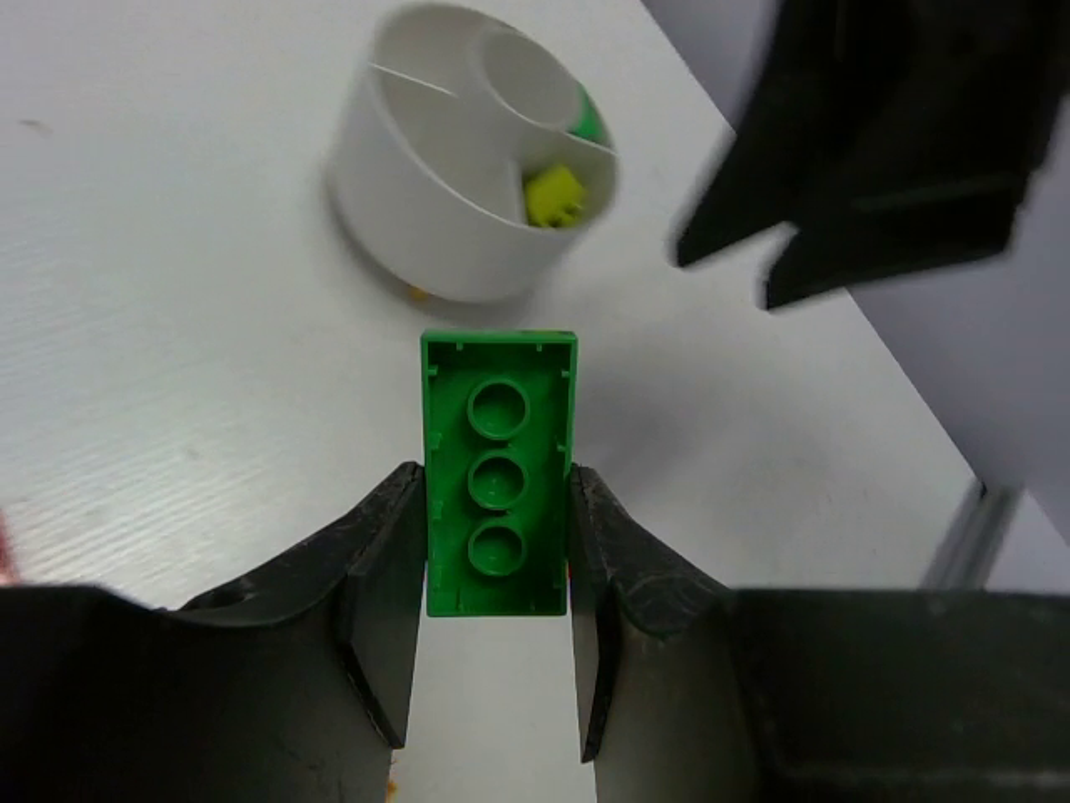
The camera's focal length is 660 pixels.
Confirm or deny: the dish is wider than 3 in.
yep
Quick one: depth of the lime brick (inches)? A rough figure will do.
14 in from the camera.
